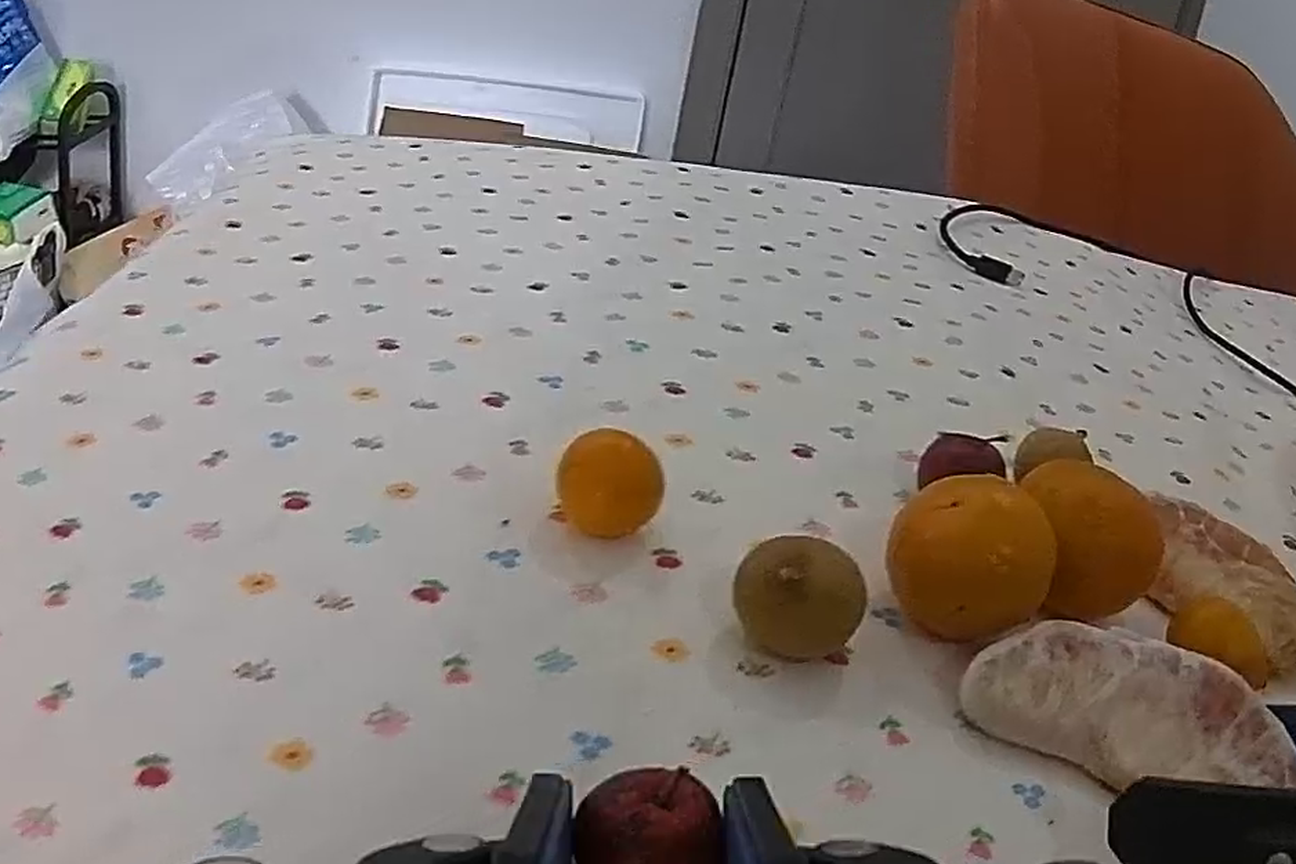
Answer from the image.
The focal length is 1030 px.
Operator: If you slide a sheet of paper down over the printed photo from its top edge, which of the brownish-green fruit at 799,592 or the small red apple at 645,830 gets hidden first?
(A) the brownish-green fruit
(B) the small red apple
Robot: A
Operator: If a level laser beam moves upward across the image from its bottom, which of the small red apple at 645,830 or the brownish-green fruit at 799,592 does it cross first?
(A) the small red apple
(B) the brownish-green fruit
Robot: A
